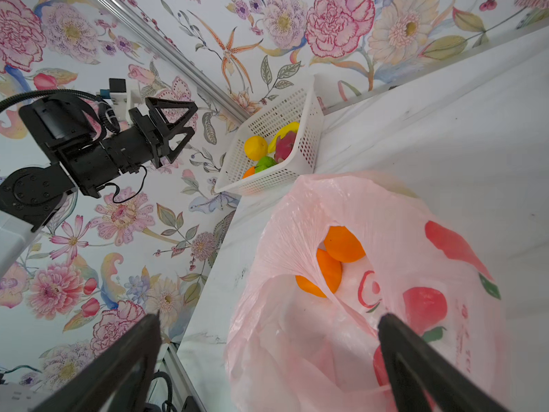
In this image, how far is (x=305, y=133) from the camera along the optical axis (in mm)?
517

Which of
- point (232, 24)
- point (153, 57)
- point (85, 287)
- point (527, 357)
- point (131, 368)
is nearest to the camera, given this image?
point (131, 368)

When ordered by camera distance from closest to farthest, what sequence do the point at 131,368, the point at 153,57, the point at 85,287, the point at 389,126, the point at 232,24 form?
the point at 131,368 < the point at 389,126 < the point at 232,24 < the point at 85,287 < the point at 153,57

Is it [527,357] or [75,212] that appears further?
[75,212]

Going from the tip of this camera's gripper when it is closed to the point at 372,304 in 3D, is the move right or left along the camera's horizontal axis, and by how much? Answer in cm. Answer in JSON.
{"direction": "right", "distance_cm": 14.0}

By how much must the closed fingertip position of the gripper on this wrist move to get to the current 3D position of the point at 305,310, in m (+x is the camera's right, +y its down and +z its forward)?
(0.056, 0.123, 0.318)

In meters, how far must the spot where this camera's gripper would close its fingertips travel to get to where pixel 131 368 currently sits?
0.049

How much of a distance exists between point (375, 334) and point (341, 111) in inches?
18.77

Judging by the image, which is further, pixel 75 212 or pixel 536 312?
pixel 75 212

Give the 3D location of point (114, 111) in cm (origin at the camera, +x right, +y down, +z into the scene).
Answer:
(-26.7, -14.7, 36.9)

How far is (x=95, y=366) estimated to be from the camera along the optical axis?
0.206ft

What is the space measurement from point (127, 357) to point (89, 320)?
0.730 metres

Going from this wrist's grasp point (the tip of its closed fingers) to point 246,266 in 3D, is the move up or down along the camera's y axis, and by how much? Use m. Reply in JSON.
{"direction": "down", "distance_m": 0.099}

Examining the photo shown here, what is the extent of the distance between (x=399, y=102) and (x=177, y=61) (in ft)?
2.122

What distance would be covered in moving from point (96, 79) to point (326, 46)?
1.988 ft

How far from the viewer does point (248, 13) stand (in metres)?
0.516

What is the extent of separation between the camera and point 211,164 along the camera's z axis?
80.0 centimetres

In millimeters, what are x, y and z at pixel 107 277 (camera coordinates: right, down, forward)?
(-458, 181, 623)

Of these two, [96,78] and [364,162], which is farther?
[96,78]

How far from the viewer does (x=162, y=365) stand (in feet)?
2.301

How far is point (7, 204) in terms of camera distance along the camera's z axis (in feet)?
0.902

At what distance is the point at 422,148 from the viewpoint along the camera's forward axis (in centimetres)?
38.3

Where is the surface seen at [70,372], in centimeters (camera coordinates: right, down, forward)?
(-51.6, 39.0, 57.9)

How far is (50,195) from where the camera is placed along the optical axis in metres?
0.299

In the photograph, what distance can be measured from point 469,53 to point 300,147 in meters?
0.333

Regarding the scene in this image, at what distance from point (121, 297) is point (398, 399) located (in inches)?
29.84

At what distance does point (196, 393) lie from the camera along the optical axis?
537 mm
